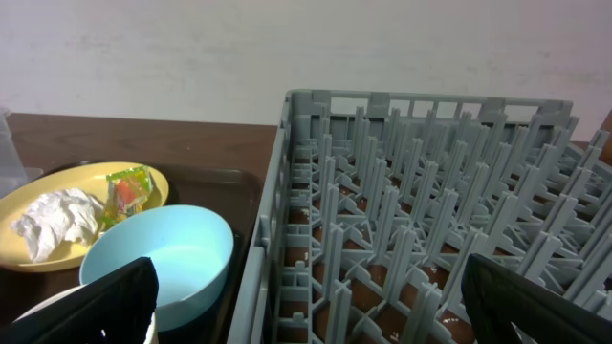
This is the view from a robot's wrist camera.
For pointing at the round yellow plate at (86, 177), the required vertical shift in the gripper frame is down.
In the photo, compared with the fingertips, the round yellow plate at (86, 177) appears higher.
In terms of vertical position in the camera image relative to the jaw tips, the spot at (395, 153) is further up.
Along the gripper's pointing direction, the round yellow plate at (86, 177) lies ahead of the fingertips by 29 centimetres.
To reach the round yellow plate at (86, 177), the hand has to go left.
